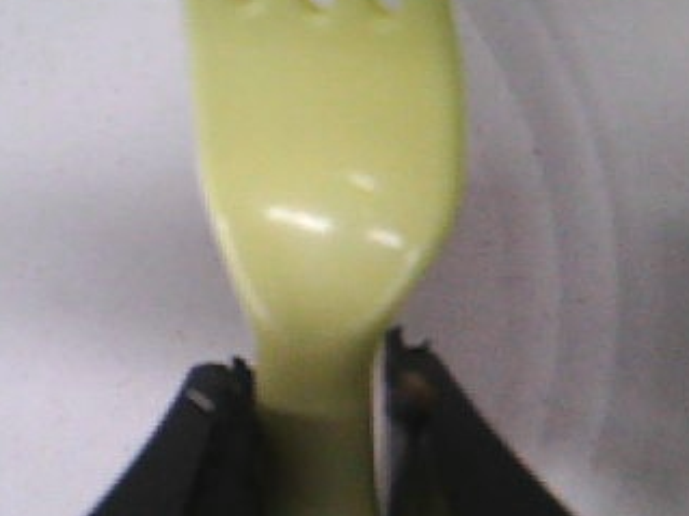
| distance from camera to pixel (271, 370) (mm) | 110 |
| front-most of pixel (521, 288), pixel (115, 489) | pixel (115, 489) |
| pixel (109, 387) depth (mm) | 183 |
